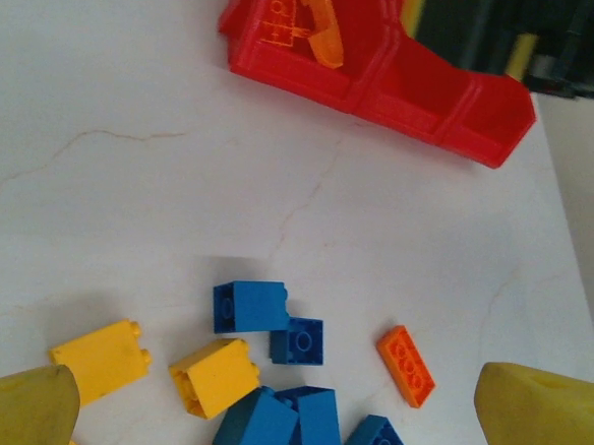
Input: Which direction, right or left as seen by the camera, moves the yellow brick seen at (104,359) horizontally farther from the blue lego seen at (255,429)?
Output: Left.
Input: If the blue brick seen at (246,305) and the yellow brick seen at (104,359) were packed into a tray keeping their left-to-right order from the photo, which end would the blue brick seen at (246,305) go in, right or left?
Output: Right.
